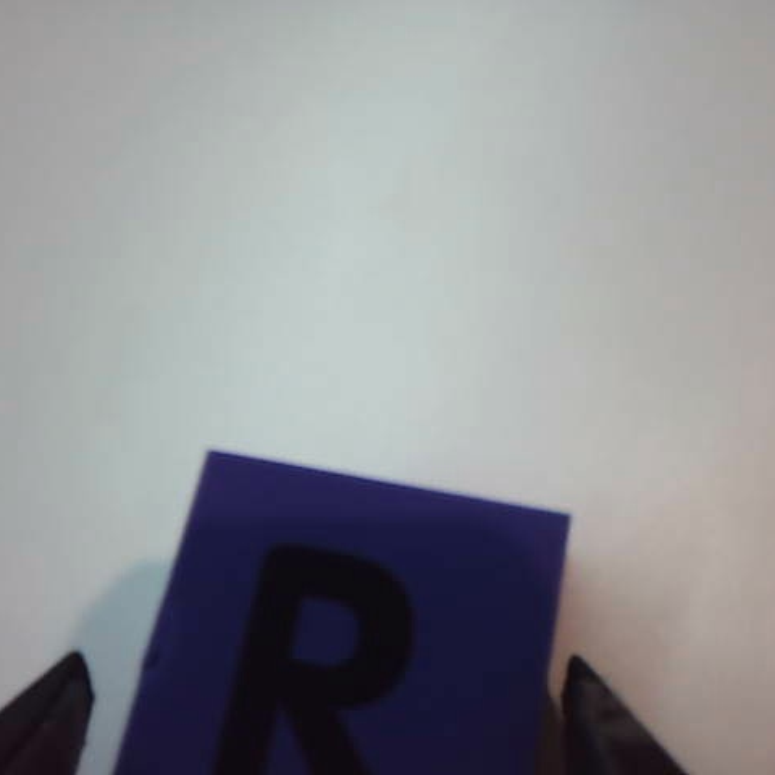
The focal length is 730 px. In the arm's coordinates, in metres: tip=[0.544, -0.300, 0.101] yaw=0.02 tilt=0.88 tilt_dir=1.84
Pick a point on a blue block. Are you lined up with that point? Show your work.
Blue block: pixel (356, 625)
Where the gripper would land if lowered straight down: (321, 683)
Offset right in the image ≈ 0.006 m
Offset up in the image ≈ 0.007 m
Image right, in the arm's axes = (cos(yaw), sin(yaw)) = (cos(0.02), sin(0.02)) = (1.000, 0.020)
Image up, in the arm's axes = (-sin(yaw), cos(yaw)) = (-0.020, 1.000)
Move = offset right × image right + offset up × image up = 0.006 × (1.000, 0.020) + 0.007 × (-0.020, 1.000) = (0.006, 0.007) m
Target = tip + move = (0.544, -0.300) + (0.006, 0.007) = (0.550, -0.293) m
Distance to move = √(0.006² + 0.007²) = 0.009 m
Lined up (within 0.02 m)? 0.009 < 0.02, so yes
